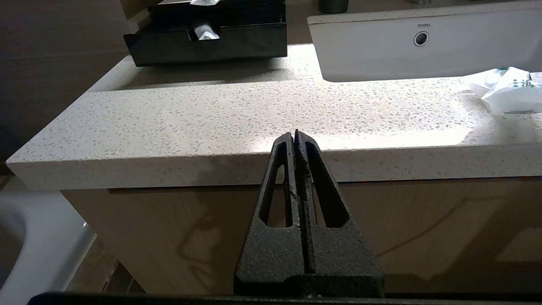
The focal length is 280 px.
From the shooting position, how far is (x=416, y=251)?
37.2cm

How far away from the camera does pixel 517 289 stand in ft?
1.46

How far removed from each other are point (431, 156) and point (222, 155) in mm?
181

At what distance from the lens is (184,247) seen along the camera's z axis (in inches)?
14.38

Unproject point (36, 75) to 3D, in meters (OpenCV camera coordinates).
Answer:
(-0.461, -0.157, 0.537)

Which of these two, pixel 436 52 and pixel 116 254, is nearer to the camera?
pixel 116 254

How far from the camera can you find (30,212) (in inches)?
20.67

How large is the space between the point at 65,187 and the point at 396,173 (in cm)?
32.9

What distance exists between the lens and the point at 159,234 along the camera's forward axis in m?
0.35

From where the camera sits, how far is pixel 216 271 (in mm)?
413

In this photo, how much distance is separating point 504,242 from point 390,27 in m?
0.44

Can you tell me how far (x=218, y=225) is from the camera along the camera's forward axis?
32.6cm

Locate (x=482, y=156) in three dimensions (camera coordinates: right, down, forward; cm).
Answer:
(18.2, 0.1, 23.5)

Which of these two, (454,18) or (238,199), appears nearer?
(238,199)

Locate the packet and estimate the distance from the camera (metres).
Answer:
(506, 90), 0.229 metres

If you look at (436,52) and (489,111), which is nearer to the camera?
(489,111)

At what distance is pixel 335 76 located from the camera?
0.62 m

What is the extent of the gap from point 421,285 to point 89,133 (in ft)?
1.71
